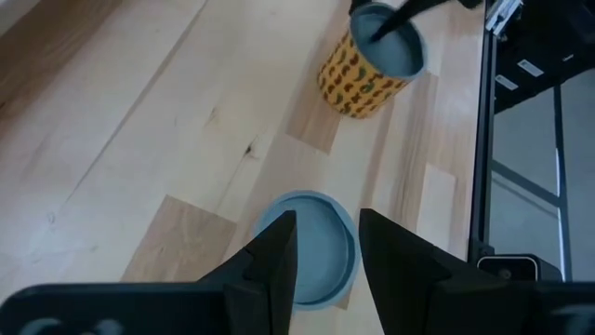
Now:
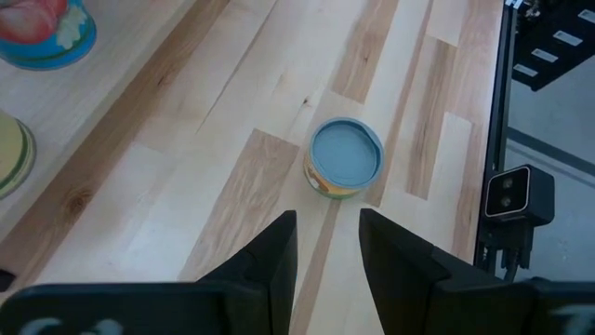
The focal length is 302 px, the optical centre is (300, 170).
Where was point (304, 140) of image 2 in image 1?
[244, 212]
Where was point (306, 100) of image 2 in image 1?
[249, 149]
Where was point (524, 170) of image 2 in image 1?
[528, 261]
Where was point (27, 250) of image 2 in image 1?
out of view
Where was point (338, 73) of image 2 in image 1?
[297, 108]
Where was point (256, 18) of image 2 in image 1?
[179, 15]
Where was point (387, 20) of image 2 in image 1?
hidden
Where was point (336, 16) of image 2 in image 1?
[295, 23]
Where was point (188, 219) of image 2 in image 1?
out of view
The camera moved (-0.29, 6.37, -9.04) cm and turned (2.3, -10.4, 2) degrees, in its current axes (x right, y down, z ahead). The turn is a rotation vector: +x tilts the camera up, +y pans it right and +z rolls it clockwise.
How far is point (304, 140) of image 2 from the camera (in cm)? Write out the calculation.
Same point in image 1: (244, 212)
Lens distortion: small
Without the rotation = (244, 212) rotated by (-2.3, 10.4, -2) degrees = (301, 225)
Parallax in y = 225 - 140 = 85 px
Pixels from centre = 225 - 170 = 55 px
Depth = (focal length × move down - pixels from centre × move ahead) / parallax = (302 × 6.37 - 55 × (-9.04)) / 85 = (1923.74 - (-497.2)) / 85 = 2420.94 / 85 = 28.5 cm
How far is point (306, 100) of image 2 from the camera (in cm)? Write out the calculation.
Same point in image 1: (249, 149)
Lens distortion: small
Without the rotation = (249, 149) rotated by (-2.3, 10.4, -2) degrees = (304, 162)
Parallax in y = 162 - 100 = 62 px
Pixels from centre = 162 - 170 = -8 px
Depth = (focal length × move down - pixels from centre × move ahead) / parallax = (302 × 6.37 - (-8) × (-9.04)) / 62 = (1923.74 - 72.32) / 62 = 1851.42 / 62 = 29.9 cm
